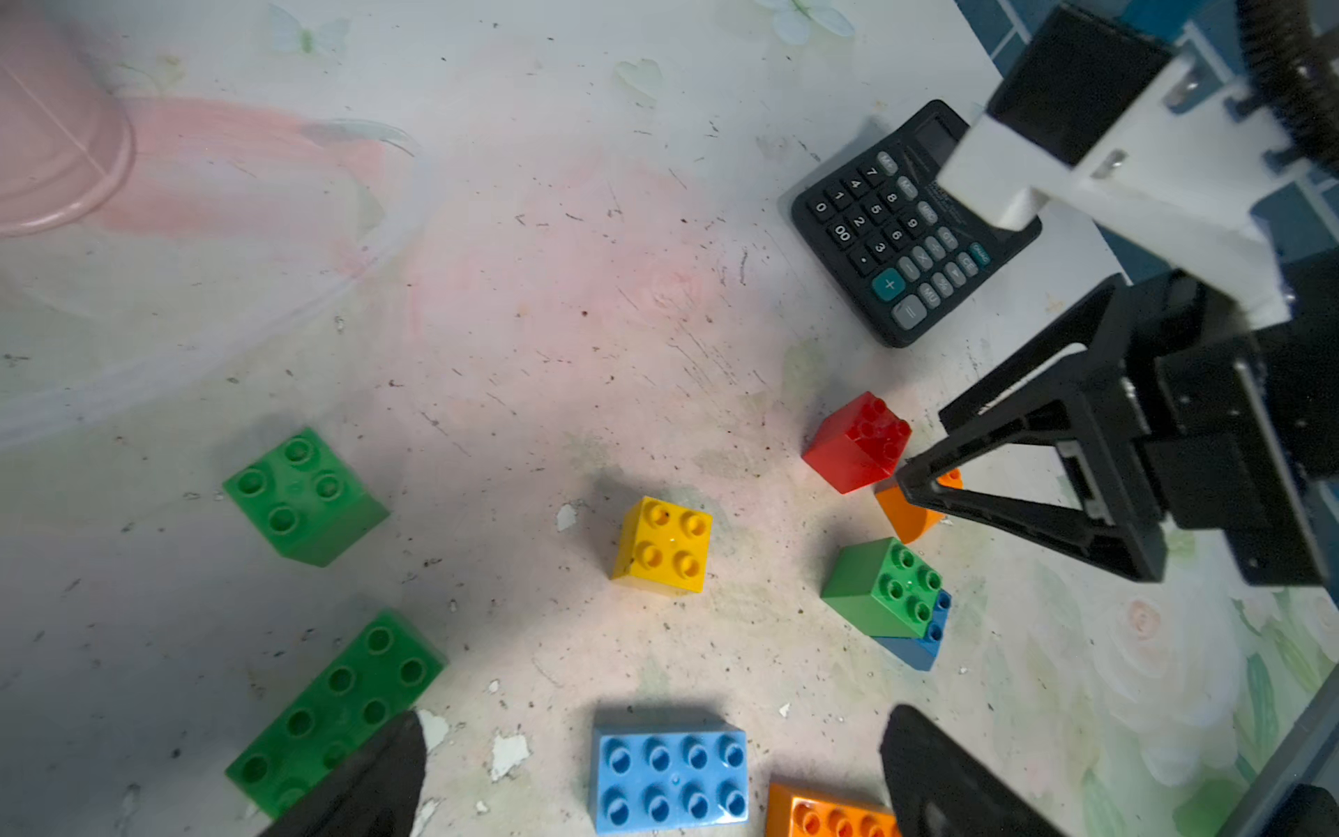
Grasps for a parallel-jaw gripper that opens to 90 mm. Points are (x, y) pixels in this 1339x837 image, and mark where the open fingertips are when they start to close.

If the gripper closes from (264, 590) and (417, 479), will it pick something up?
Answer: Yes

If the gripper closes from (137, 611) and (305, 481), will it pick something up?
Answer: No

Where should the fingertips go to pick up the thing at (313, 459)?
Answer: [[317, 605], [324, 415]]

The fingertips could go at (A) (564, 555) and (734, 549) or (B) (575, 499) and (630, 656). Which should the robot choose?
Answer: A

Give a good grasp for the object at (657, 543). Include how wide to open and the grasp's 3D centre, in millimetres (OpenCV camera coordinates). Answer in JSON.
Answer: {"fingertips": [[597, 538], [708, 566]], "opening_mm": 54, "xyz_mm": [0, 45, 218]}

